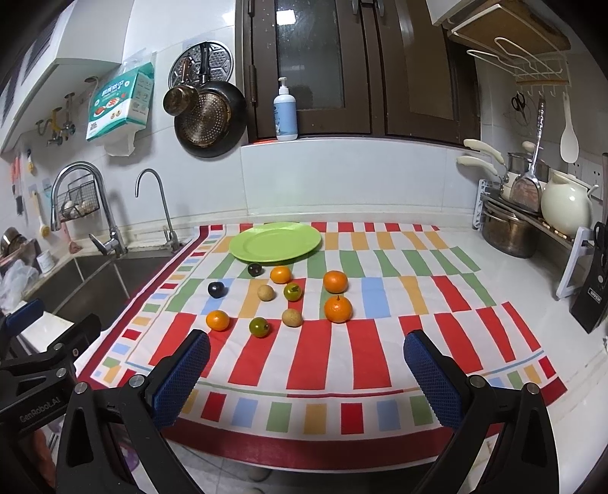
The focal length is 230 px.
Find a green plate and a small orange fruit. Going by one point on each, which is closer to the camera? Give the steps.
Green plate: pixel (273, 242), depth ~ 57.4 cm
Small orange fruit: pixel (338, 307), depth ~ 31.5 cm
Comparison: 31.5 < 57.4
Answer: small orange fruit
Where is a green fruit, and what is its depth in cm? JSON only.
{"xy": [258, 326], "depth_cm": 30.0}
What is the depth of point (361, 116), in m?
0.571
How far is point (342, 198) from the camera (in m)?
0.634
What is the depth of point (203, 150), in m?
0.545
